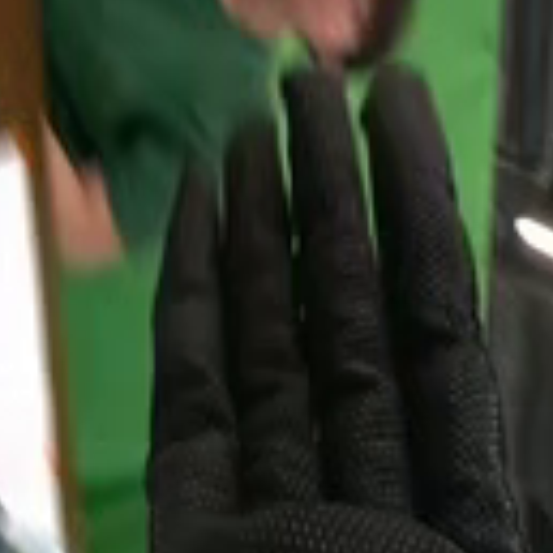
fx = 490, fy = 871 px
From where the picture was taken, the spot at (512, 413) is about 2.39 m away.
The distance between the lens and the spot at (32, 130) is 0.41 m.
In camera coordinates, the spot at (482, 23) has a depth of 1.25 m.
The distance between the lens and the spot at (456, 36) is 1.24 m.
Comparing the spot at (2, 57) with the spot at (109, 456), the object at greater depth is the spot at (109, 456).
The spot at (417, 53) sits 1.24 m from the camera.
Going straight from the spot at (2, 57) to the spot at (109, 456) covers 1.16 m.
